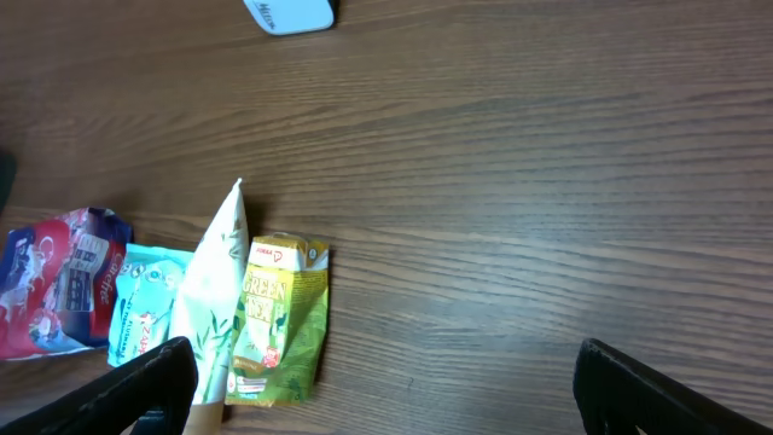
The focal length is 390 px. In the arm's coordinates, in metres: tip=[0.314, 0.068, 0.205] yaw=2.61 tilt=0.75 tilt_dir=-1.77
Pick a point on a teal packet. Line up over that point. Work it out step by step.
Teal packet: at (151, 273)
Going straight down, the gripper lands at: (464, 336)
Offset right in the image ≈ -0.285 m
Offset up in the image ≈ 0.051 m
Image right, in the arm's axes = (cos(yaw), sin(yaw)) = (cos(2.61), sin(2.61)) = (-0.862, 0.507)
Image up, in the arm's axes = (-sin(yaw), cos(yaw)) = (-0.507, -0.862)
Move = offset right × image right + offset up × image up = -0.285 × (-0.862, 0.507) + 0.051 × (-0.507, -0.862) = (0.220, -0.188) m
New position = tip + move = (0.314, 0.068) + (0.220, -0.188) = (0.534, -0.120) m
Length of the move = √(0.220² + (-0.188)²) = 0.289 m
Lined up before moving (within 0.02 m)? 0.289 ≥ 0.02, so no
